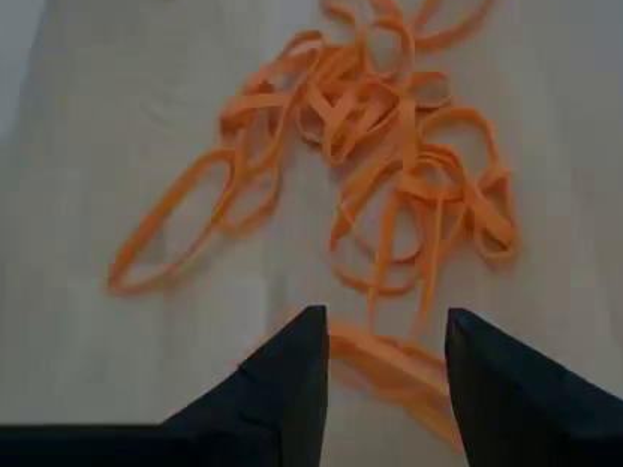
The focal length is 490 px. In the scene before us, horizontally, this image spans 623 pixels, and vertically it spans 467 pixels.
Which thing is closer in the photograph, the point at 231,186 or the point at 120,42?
the point at 231,186

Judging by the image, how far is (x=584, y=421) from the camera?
5.6 cm

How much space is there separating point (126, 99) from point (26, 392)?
142 mm

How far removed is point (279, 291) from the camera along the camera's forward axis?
0.639 ft

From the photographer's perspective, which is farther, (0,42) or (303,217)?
(0,42)

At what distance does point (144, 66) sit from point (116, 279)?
116 millimetres

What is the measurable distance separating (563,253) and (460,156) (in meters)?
0.057

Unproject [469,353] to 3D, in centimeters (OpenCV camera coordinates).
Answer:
(2.7, 2.1, 8.2)

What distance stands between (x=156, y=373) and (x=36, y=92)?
0.167m

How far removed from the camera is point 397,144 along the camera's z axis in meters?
0.209

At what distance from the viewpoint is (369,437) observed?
0.168 meters

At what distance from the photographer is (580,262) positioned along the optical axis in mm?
183

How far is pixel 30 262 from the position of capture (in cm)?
21.7

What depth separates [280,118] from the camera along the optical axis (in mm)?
222

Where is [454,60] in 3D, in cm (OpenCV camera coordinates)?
(6.8, -8.2, 23.1)

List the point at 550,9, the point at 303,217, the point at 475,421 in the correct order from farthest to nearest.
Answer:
1. the point at 550,9
2. the point at 303,217
3. the point at 475,421

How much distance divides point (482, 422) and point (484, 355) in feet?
0.038

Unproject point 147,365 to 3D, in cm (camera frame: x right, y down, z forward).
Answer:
(-6.3, 5.1, 19.0)

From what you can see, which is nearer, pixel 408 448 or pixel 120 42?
pixel 408 448

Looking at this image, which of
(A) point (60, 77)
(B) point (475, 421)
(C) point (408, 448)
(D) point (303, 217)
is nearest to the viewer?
(B) point (475, 421)

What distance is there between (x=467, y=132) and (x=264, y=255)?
104mm

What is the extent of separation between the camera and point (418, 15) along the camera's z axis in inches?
9.62

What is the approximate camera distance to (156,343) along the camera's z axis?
19.3 cm
